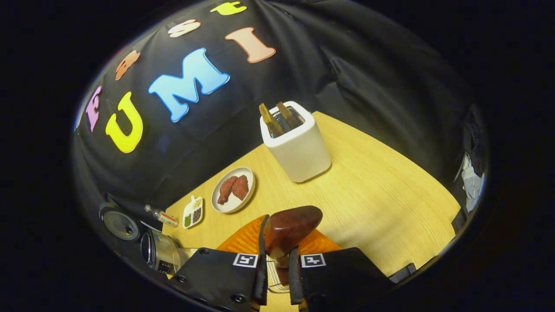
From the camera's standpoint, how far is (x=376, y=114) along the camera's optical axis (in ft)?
1.913

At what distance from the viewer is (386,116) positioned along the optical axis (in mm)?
537

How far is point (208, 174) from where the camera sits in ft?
2.462

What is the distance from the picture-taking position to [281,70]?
62.9 centimetres

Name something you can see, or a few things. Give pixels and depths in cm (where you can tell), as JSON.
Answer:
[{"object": "rice cooker", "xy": [161, 252]}, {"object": "chopstick holder", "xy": [299, 149], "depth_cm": 29.2}]

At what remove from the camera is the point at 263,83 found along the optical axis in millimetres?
636

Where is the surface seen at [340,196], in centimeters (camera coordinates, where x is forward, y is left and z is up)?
(28.7, -14.5, -9.8)

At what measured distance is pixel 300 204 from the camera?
33.0 centimetres

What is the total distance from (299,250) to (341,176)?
11.34 inches

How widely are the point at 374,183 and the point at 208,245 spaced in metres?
0.546

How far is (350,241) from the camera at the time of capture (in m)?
0.198

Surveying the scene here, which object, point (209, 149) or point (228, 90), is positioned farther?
point (209, 149)

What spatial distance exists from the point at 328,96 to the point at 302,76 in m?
0.204

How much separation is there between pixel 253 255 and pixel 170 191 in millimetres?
927

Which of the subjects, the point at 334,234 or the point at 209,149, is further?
the point at 209,149

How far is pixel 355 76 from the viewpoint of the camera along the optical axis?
1.725 ft

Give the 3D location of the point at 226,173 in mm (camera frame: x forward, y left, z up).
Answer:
(625, 248, -77)

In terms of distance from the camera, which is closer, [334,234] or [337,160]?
[334,234]
